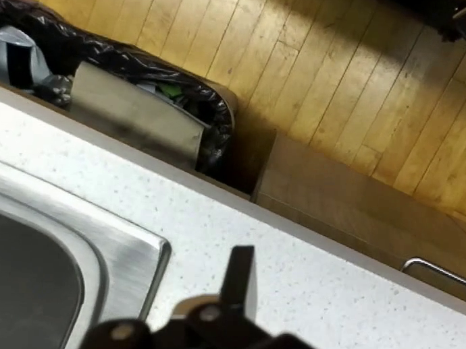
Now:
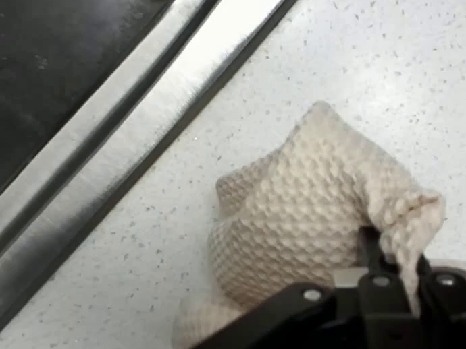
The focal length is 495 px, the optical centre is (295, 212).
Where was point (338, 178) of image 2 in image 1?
out of view
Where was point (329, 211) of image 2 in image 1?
out of view
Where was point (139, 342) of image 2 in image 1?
out of view
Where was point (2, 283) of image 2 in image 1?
out of view
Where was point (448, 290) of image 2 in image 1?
on the gripper
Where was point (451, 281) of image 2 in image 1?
on the gripper
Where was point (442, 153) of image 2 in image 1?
out of view
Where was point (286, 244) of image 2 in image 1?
out of view
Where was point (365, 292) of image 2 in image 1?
on the gripper
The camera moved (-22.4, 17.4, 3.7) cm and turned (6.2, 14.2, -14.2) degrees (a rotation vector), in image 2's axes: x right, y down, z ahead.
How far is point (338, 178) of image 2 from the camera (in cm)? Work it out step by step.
In image 1: out of view, so can't triangulate
Depth ≈ 18.0 cm
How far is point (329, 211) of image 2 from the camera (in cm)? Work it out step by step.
In image 1: out of view, so can't triangulate
Depth ≈ 17.8 cm
